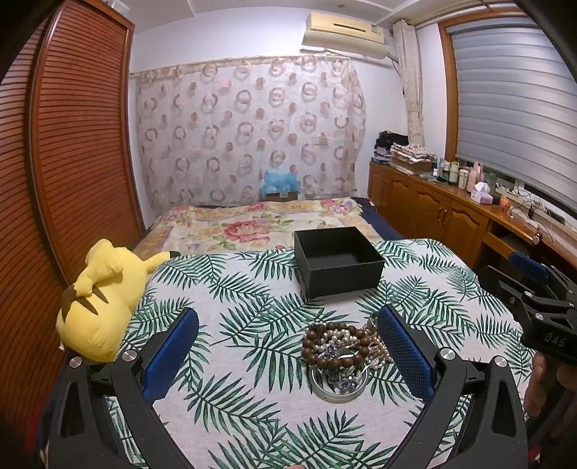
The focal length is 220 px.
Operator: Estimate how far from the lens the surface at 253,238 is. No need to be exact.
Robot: Depth: 1.14 m.
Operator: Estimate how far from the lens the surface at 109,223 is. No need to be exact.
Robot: Depth: 0.84 m.
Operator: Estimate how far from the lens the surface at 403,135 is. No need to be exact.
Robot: Depth: 1.86 m.
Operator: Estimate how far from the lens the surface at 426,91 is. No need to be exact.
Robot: Depth: 1.49 m.
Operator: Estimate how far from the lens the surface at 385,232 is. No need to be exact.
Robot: Depth: 1.19 m.
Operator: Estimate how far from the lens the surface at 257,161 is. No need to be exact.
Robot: Depth: 2.05 m.
